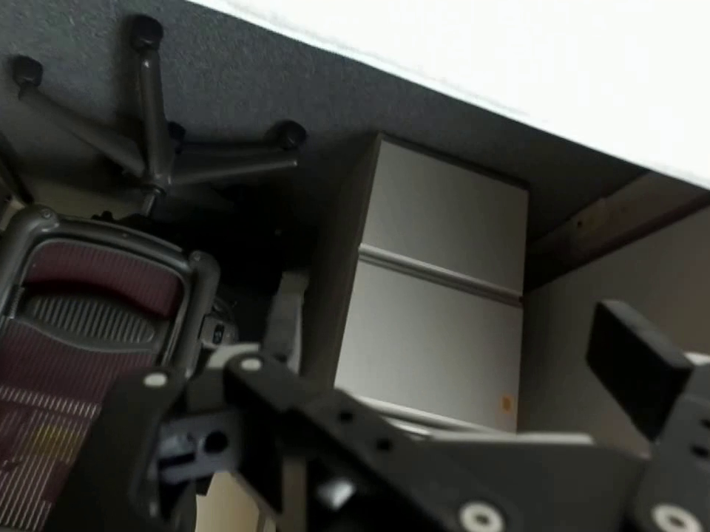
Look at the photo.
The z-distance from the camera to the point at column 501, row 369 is 1.05 m.
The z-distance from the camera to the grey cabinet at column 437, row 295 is 1.06 m.
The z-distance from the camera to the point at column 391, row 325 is 1.01 m.
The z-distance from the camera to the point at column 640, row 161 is 0.43 m.
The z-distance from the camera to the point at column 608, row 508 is 0.08 m.
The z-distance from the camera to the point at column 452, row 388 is 1.00 m.
